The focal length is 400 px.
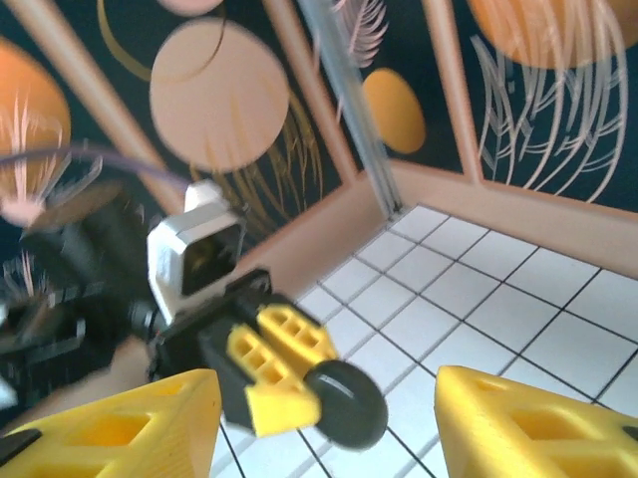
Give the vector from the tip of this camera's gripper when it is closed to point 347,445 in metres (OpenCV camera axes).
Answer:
(0.012, 0.068, 0.106)

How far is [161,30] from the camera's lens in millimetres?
624

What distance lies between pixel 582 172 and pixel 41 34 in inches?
30.63

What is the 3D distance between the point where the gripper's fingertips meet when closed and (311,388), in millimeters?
114

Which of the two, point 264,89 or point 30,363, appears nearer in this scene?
point 30,363

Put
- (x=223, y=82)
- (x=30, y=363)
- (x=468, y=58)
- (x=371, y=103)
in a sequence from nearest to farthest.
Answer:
(x=30, y=363) < (x=468, y=58) < (x=223, y=82) < (x=371, y=103)

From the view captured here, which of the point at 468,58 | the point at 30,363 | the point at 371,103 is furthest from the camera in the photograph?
the point at 371,103

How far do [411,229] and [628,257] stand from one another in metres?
0.386

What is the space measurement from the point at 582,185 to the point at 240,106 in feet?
1.879

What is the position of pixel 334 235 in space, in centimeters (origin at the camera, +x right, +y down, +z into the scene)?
(3.7, -1.8, 93.2)

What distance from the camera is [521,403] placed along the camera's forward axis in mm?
70

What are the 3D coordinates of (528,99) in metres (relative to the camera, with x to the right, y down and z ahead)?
(0.285, -0.196, 0.530)

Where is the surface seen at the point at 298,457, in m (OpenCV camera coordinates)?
(-0.029, 0.307, 0.559)

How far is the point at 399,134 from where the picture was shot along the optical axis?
809 millimetres

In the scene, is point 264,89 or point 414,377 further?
point 264,89

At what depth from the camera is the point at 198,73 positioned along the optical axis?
2.208 feet

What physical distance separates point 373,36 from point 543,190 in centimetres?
39.0

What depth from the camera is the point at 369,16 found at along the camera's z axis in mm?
671

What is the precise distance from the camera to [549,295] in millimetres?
596

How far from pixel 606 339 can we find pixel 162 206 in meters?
0.716

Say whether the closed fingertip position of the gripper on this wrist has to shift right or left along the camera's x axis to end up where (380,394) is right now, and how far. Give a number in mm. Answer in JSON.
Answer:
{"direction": "right", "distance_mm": 28}

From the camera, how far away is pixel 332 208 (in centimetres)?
90.7

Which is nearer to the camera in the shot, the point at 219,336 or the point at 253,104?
the point at 219,336

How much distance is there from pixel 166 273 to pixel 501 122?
0.558 m

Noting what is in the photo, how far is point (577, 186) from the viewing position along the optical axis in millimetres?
553

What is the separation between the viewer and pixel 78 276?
0.889ft

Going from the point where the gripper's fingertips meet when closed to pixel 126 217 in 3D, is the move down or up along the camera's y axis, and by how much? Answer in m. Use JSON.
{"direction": "up", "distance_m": 0.053}
